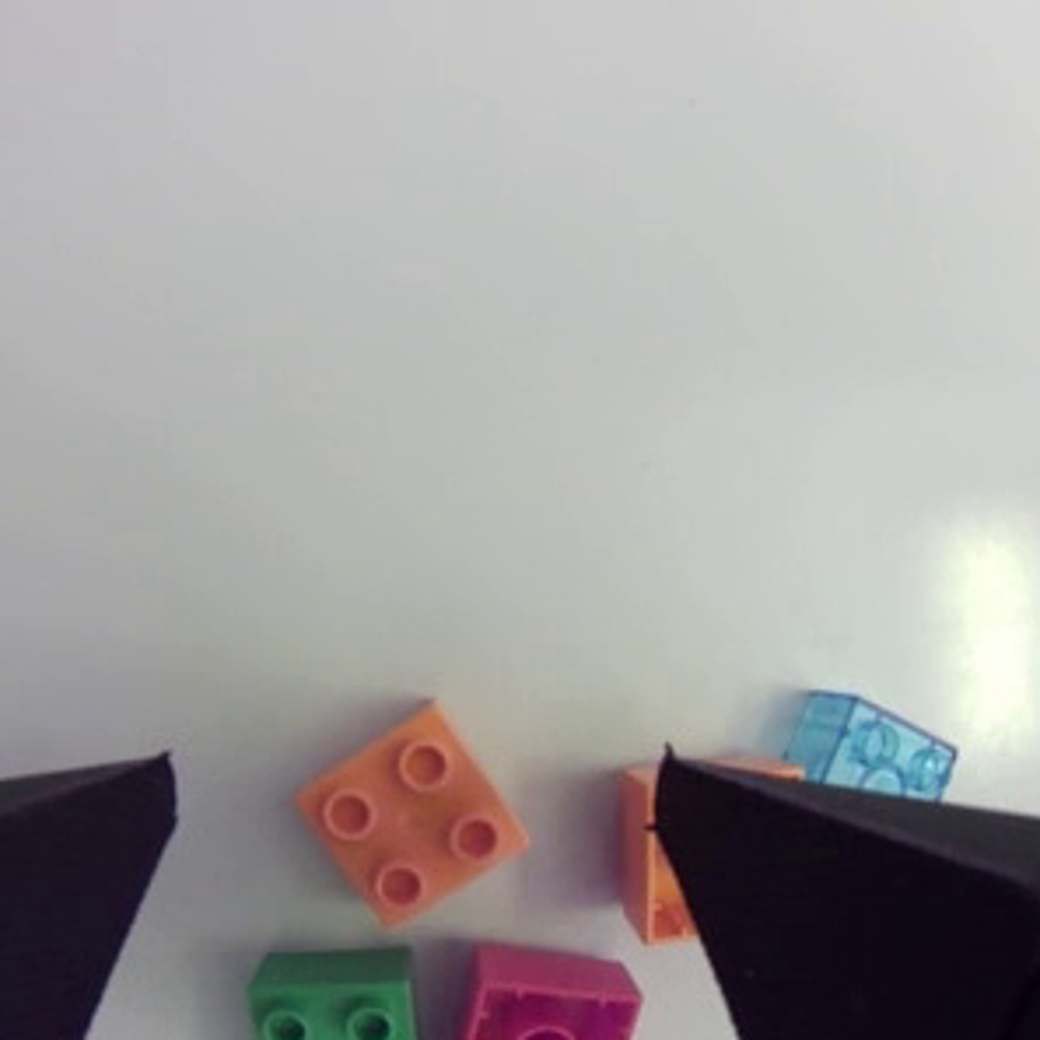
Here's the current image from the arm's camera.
To slide the small green brick at [341, 1034] away from the centre of the photo, which side of it should you push on, left or right?
right
In a left-to-right mirrored copy of this picture, which half holds the translucent blue brick at [873, 744]: right or left?
left
If the picture were flipped upside down, would the translucent blue brick at [873, 744] be above the red brick at [544, 1031]?
no
Scanning this image left to right, as in English, would you reach the translucent blue brick at [873, 744] after or before the centre?
after
Which way does the small green brick at [341, 1034] slide in the picture if it's pulled toward the red brick at [544, 1031], left or right?
right
Would the small green brick at [341, 1034] have a smaller row number than the orange brick at [411, 807] in an image array where row 0 is the top?
no
